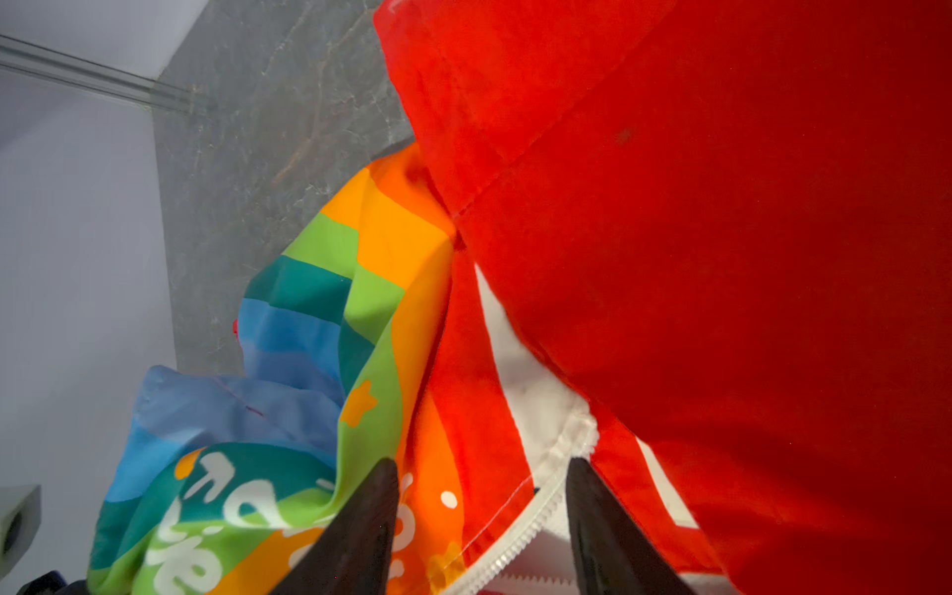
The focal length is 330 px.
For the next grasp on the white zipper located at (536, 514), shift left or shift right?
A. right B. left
A
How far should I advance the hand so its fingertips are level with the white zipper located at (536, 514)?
9mm
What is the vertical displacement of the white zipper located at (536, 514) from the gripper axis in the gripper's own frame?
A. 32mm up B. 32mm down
B
